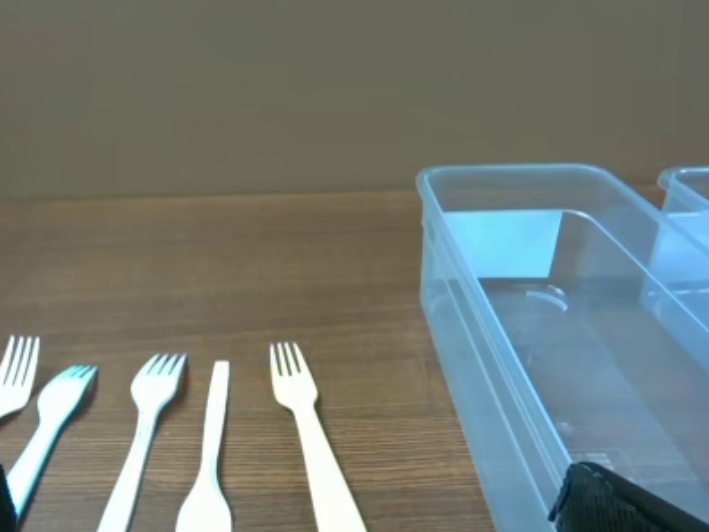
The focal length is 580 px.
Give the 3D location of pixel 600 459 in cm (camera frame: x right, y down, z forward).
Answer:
(13.1, 10.4, 32.3)

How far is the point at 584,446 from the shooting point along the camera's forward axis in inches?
13.00

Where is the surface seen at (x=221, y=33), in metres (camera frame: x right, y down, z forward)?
(-0.126, -0.218, 0.538)

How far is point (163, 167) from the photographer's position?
1.959 ft

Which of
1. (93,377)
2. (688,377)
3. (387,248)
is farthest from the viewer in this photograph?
(387,248)

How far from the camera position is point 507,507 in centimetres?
26.3

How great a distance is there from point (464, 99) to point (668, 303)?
0.306m

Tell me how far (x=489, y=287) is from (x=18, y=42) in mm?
480

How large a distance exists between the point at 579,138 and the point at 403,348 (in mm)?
360

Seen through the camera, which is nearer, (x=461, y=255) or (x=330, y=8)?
(x=461, y=255)

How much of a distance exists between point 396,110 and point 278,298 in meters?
0.254

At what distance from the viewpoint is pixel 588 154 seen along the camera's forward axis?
0.645m

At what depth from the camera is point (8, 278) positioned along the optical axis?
45.9 centimetres

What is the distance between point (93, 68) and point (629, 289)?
0.497m

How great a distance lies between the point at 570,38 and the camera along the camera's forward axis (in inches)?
22.81

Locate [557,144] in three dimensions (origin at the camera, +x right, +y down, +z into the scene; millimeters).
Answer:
(208, -126, 633)

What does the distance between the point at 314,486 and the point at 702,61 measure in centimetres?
56.6

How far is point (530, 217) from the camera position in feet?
1.423

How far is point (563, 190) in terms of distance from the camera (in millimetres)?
424

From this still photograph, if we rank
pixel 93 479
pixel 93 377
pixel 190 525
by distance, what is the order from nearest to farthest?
pixel 190 525 < pixel 93 479 < pixel 93 377

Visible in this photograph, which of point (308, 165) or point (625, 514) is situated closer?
point (625, 514)

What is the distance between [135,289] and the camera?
0.449m

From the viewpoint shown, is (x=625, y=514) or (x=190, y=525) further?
(x=190, y=525)
